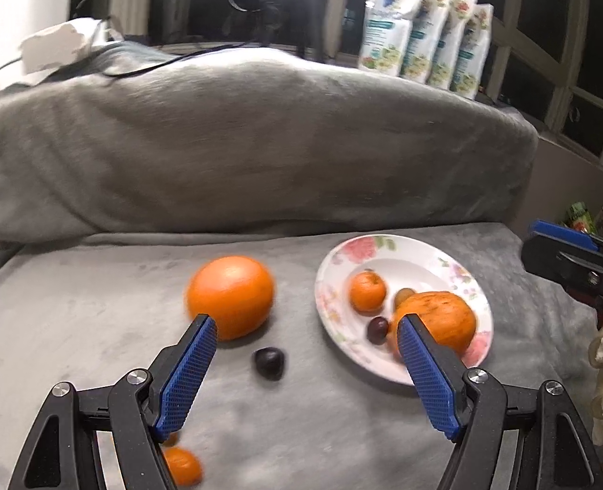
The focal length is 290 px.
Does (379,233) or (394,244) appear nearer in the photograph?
(394,244)

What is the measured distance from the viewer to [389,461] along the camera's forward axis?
0.158 meters

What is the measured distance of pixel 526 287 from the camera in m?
0.319

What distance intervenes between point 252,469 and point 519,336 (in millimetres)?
304

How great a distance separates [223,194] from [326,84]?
154mm

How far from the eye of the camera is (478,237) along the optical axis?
401mm

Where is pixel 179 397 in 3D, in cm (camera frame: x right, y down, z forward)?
(-3.8, 4.7, 7.5)

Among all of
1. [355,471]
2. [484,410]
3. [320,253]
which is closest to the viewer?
[484,410]

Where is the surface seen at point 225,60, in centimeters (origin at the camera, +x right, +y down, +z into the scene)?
(-7.4, -17.5, 22.8)

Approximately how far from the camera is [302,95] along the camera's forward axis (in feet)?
0.818

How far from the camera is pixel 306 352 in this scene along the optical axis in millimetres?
232

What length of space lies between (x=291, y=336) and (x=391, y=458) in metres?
0.134

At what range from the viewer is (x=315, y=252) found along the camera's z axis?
330mm

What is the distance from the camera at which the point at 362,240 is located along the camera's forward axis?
0.309 m

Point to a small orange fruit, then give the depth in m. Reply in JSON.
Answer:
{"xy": [183, 464], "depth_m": 0.132}

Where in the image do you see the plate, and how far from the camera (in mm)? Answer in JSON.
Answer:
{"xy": [408, 248], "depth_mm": 316}

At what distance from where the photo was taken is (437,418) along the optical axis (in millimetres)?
70

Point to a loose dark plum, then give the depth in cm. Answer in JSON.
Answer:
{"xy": [270, 362], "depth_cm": 20.1}

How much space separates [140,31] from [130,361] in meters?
1.022

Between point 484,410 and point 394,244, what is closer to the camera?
point 484,410
